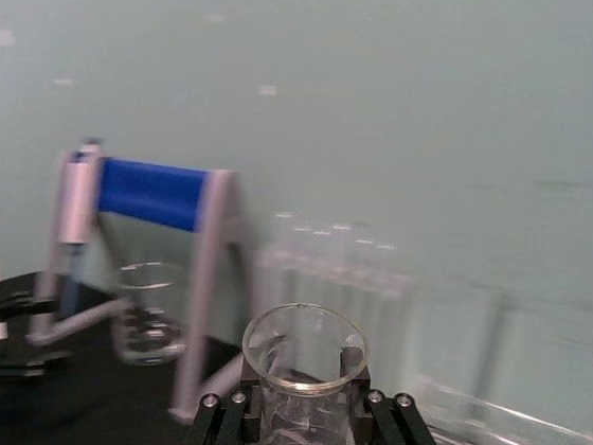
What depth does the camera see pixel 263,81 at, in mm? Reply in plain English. Estimated at 495 mm.
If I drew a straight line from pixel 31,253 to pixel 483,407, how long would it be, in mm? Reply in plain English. About 899 mm apart.
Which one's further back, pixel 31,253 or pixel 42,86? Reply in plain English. It would be pixel 31,253.
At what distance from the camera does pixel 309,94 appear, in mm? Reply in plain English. Close to 468 mm.
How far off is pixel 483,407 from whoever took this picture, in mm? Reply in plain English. Somewhere near 427 mm.
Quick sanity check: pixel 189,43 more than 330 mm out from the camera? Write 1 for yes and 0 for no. 1
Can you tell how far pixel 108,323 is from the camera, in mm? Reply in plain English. 651 mm, roughly.
